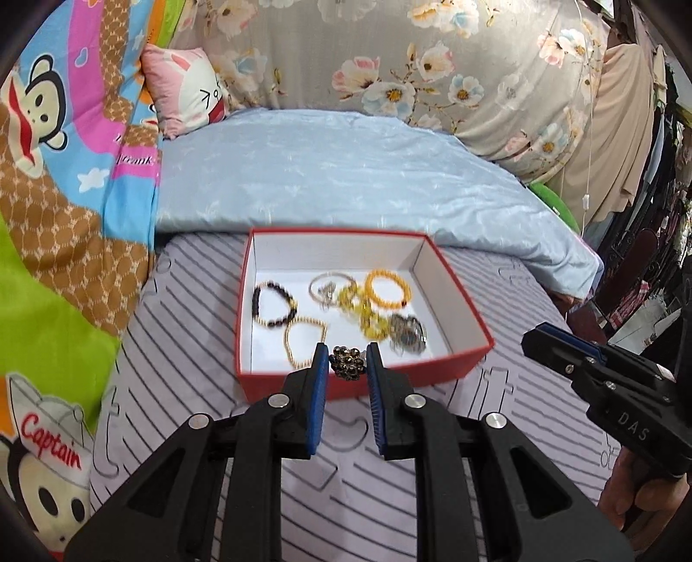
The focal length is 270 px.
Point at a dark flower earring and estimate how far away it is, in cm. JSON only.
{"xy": [346, 368], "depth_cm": 12.5}
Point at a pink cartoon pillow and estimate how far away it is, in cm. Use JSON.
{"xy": [186, 91], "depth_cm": 54.5}
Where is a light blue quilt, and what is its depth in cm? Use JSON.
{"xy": [346, 173], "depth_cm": 52.7}
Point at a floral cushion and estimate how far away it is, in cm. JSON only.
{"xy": [433, 65], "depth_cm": 76.8}
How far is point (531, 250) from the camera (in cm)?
48.4
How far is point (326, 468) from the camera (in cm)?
18.1
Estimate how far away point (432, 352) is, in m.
0.283
